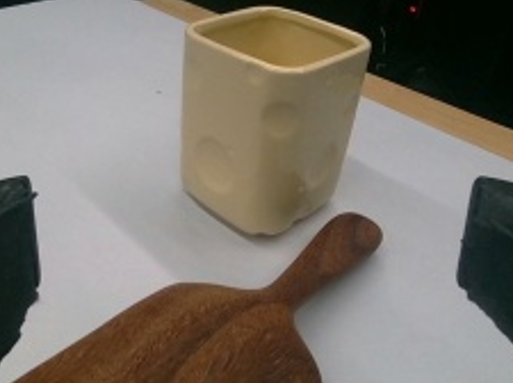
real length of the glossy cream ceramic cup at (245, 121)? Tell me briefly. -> 136 mm.
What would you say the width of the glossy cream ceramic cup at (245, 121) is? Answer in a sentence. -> That'd be about 97 mm.
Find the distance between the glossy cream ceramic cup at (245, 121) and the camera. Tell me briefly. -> 249 mm from the camera.
